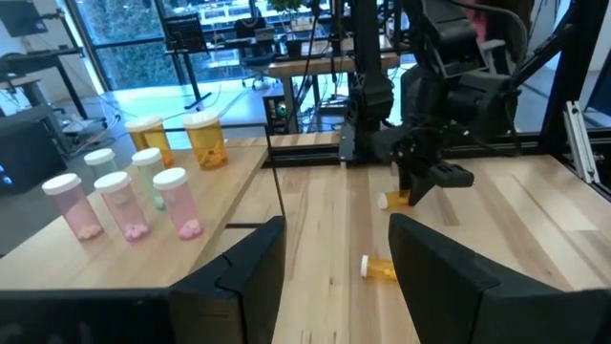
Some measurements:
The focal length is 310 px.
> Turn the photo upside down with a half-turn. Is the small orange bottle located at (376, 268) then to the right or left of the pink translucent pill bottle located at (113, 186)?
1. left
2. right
1.
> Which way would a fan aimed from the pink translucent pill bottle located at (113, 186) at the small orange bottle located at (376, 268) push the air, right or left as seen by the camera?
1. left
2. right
2.
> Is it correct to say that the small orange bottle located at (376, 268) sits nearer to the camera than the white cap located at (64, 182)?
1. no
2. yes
1.
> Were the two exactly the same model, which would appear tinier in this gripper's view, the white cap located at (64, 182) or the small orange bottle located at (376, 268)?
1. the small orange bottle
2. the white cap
1.
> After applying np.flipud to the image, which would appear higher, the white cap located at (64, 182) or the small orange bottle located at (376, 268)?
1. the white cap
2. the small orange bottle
2.
